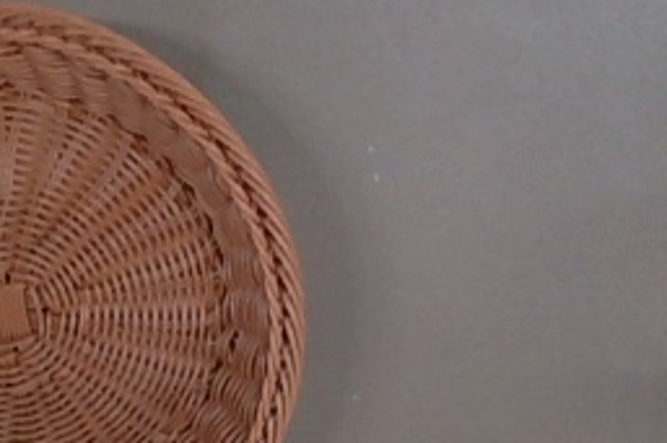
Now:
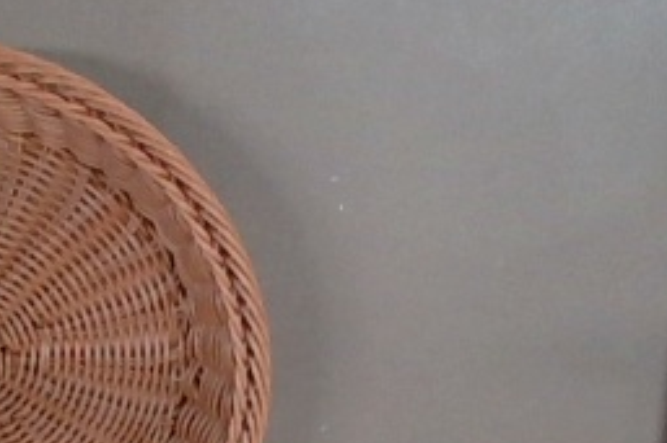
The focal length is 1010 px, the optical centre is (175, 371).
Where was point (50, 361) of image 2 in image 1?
[90, 323]
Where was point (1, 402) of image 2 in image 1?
[41, 362]
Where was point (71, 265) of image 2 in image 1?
[112, 228]
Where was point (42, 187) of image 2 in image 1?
[87, 151]
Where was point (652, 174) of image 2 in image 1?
out of view
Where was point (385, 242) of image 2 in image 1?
[419, 212]
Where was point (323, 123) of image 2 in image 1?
[360, 93]
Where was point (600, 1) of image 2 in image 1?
out of view
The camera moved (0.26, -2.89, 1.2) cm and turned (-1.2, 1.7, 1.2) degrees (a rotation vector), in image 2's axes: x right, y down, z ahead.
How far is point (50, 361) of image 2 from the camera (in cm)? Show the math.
Match in image 1: (90, 323)
Lens distortion: small
Corrected for the turn = (90, 323) rotated by (1.2, -1.7, -1.2) degrees = (58, 304)
Disparity in y = 304 - 361 = -57 px
Pixels from centre = 304 - 371 = -67 px
Depth = (focal length * move down - pixels from centre * move ahead) / disparity = (1010 * (-2.89) - (-67) * 1.2) / (-57) = (-2918.9 - (-80.4)) / (-57) = -2838.5 / (-57) = 49.8 cm
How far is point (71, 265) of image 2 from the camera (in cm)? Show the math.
Match in image 1: (112, 228)
Lens distortion: small
Corrected for the turn = (112, 228) rotated by (1.2, -1.7, -1.2) degrees = (78, 208)
Disparity in y = 208 - 265 = -57 px
Pixels from centre = 208 - 371 = -163 px
Depth = (focal length * move down - pixels from centre * move ahead) / disparity = (1010 * (-2.89) - (-163) * 1.2) / (-57) = (-2918.9 - (-195.6)) / (-57) = -2723.3 / (-57) = 47.8 cm
